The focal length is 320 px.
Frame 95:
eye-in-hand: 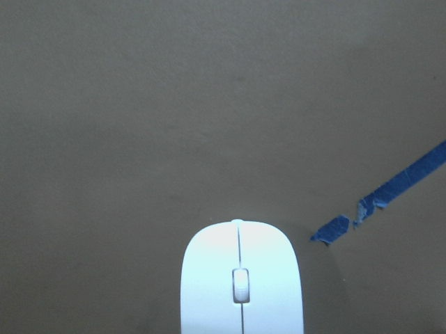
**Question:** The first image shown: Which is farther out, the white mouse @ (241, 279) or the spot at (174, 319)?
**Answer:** The spot at (174, 319)

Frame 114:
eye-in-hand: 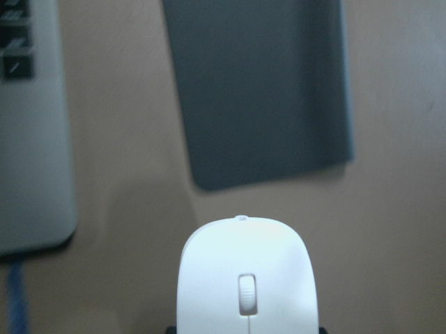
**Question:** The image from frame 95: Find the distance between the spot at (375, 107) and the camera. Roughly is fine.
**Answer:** 16 cm

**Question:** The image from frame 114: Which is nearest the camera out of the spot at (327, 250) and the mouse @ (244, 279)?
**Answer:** The mouse @ (244, 279)

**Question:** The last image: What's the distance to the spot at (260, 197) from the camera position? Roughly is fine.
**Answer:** 23 cm

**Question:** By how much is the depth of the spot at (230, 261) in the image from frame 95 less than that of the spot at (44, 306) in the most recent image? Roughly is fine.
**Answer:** 3 cm

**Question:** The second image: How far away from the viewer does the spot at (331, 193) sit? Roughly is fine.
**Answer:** 25 cm

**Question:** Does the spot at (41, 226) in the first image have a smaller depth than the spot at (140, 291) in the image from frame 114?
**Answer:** Yes

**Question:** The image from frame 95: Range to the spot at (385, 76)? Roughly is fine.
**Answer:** 16 cm

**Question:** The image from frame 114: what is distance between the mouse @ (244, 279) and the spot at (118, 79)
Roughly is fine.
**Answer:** 16 cm

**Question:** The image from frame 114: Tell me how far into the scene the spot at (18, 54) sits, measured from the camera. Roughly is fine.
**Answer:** 20 cm

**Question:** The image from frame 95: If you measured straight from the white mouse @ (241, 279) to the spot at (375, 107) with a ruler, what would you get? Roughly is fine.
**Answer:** 11 cm

